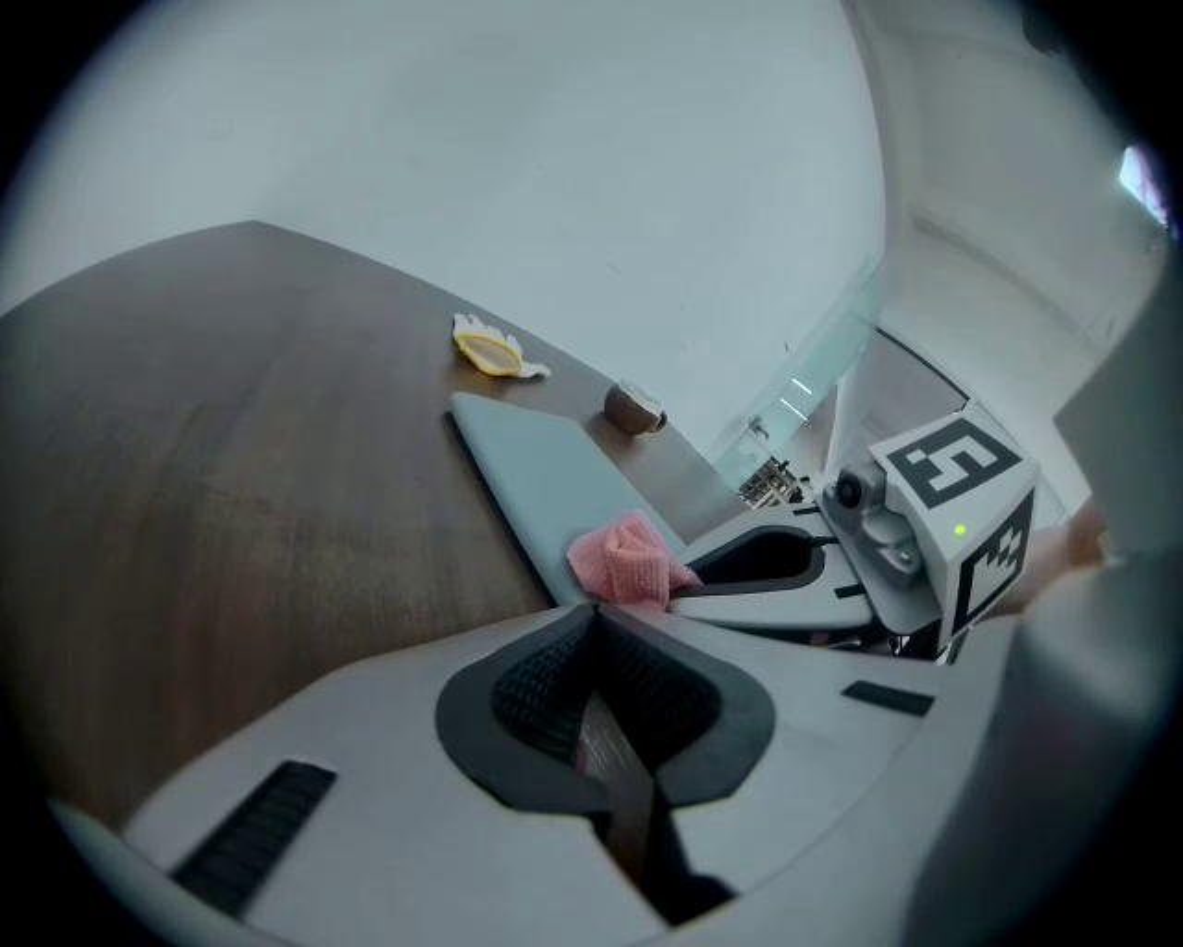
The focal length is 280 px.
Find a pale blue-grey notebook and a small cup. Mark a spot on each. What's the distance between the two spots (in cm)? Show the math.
Pale blue-grey notebook: pixel (548, 472), depth ≈ 20.4 cm
Small cup: pixel (634, 409), depth ≈ 46.2 cm
Offset across the image ≈ 14.7 cm
Depth offset = 46.2 - 20.4 = 25.8 cm
Straight-line distance = √(offset across the image² + depth offset²) = √(14.7² + 25.8²) = 29.7 cm
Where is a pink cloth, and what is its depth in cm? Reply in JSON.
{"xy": [625, 561], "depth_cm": 12.5}
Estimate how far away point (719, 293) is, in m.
0.830
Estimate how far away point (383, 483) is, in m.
0.124
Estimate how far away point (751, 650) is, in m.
0.061
